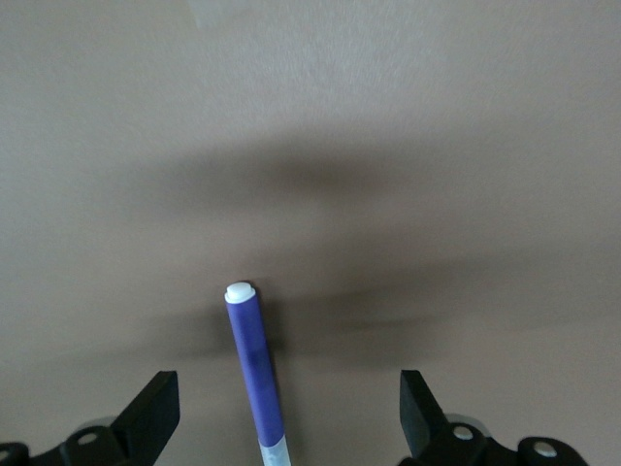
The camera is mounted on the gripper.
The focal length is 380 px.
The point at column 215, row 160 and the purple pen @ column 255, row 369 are 4.3 inches apart.
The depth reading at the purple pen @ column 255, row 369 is 7.8 inches.
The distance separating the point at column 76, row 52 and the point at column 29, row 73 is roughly 0.9 inches.
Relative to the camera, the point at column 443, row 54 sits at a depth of 6.2 inches.
